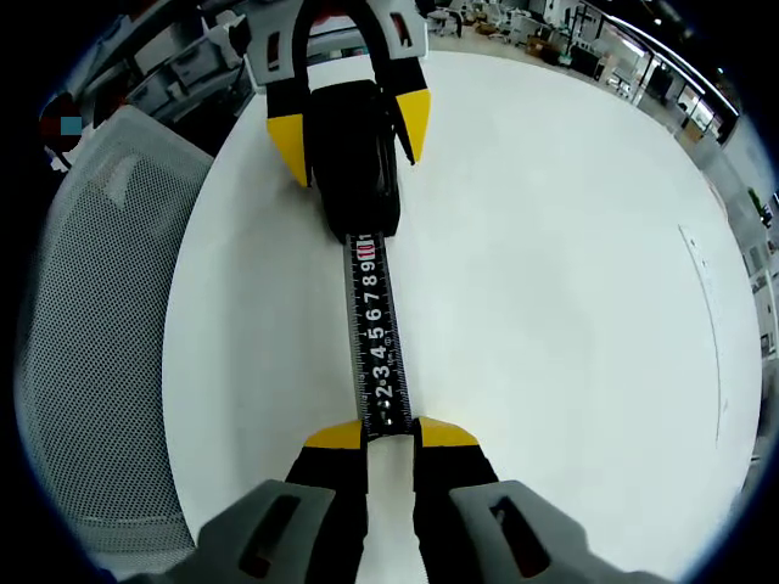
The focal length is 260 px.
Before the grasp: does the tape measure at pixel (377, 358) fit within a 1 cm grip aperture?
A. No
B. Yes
A
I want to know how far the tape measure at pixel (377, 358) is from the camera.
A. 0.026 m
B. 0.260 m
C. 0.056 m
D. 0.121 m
D
